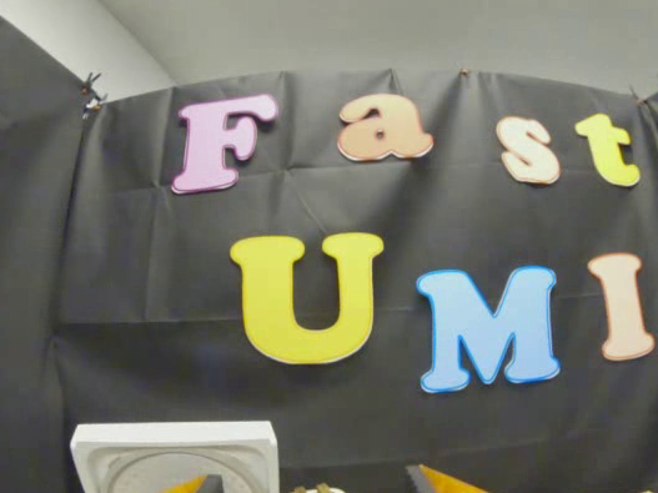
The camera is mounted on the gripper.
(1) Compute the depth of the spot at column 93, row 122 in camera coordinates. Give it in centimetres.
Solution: Roughly 114.8 centimetres from the viewpoint.
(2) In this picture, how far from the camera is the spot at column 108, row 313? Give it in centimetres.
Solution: That's 90.8 centimetres.
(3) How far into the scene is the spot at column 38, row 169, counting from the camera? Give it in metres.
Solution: Roughly 0.908 metres.
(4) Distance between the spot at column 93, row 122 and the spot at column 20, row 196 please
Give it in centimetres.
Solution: Straight line: 45.5 centimetres.
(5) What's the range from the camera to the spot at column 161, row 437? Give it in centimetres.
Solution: The camera is 38.6 centimetres from the spot at column 161, row 437.
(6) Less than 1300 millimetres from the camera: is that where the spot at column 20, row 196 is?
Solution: Yes
